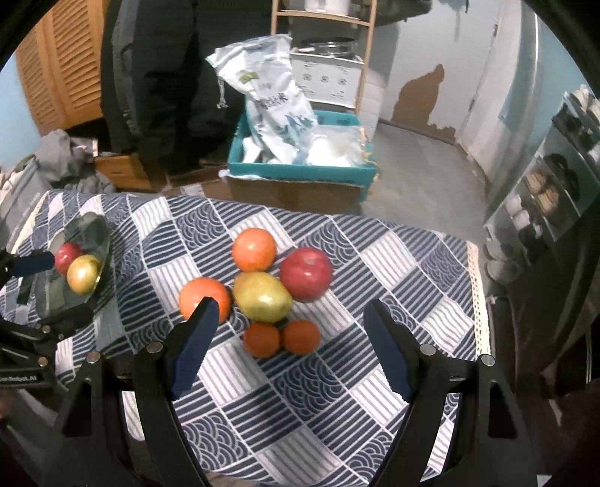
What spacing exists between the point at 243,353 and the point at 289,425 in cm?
11.2

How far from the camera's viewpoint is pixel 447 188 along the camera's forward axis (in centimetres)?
104.9

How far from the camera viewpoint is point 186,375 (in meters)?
0.070

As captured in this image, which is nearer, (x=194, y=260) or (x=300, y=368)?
(x=300, y=368)

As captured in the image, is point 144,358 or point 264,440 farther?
point 264,440

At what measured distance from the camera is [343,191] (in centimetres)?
55.0

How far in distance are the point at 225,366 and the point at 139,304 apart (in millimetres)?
152

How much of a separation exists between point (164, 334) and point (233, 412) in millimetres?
139

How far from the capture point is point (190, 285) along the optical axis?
26.2cm

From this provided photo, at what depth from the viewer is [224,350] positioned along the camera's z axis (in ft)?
0.891

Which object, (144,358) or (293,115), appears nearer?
(144,358)

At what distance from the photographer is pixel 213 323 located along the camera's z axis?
10.3 centimetres

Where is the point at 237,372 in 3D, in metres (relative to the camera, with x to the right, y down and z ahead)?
(-0.066, 0.166, 0.256)

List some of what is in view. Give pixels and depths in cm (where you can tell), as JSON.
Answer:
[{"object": "pear", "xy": [262, 296], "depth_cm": 25.7}, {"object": "dish", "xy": [86, 240]}, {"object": "tangerines", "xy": [262, 340], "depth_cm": 25.1}]

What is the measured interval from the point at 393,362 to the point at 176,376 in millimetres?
75

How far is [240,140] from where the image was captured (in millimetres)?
572

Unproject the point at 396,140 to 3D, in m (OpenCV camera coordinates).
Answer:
(0.681, -0.656, 1.274)

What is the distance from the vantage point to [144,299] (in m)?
0.280
